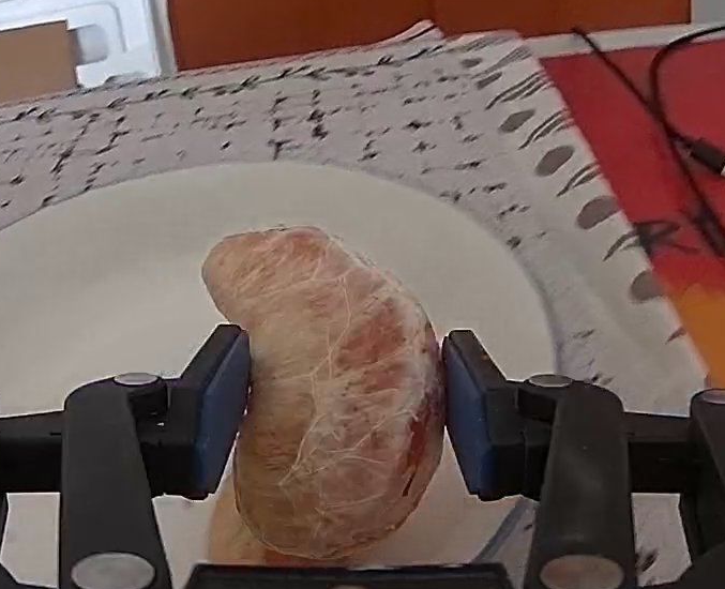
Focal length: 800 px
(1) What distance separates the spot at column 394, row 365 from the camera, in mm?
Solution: approximately 129 millimetres
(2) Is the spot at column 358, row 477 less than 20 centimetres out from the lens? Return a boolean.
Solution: true
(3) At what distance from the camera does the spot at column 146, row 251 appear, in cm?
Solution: approximately 27.8 centimetres
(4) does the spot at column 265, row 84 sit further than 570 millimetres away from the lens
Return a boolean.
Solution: false
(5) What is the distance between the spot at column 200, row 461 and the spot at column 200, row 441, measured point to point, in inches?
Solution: approximately 0.1 inches
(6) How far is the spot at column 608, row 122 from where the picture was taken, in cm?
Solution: approximately 36.6 centimetres
